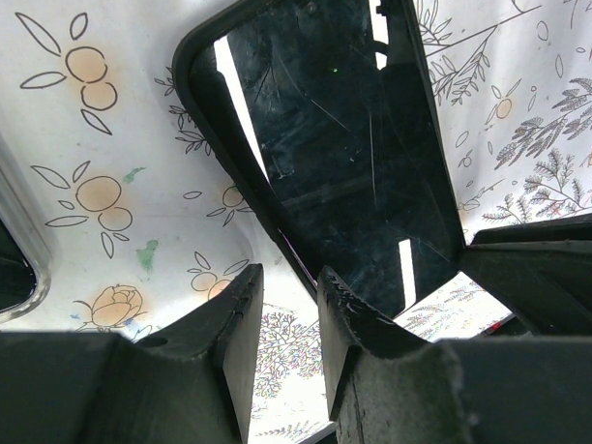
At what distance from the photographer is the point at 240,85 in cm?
10.8

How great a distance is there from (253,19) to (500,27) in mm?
109

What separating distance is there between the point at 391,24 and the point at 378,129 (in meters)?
0.034

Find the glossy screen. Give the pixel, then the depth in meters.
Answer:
[340,163], 0.135 meters

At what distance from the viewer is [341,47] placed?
0.117 m

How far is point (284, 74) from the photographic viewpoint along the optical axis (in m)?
0.113

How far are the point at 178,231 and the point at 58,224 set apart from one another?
36 mm

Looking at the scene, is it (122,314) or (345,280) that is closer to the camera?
(122,314)

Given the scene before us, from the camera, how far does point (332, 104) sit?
0.124 meters

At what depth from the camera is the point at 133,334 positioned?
0.469 ft

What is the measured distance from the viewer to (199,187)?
0.419 feet

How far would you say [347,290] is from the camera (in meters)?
0.114

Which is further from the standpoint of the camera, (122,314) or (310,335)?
(310,335)

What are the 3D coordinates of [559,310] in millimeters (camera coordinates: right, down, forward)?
(102, 34, 145)

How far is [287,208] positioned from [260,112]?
3.5 centimetres

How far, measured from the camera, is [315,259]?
14.8cm

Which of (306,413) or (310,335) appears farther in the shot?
(306,413)

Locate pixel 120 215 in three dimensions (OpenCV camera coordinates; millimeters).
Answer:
(-56, -2, 120)
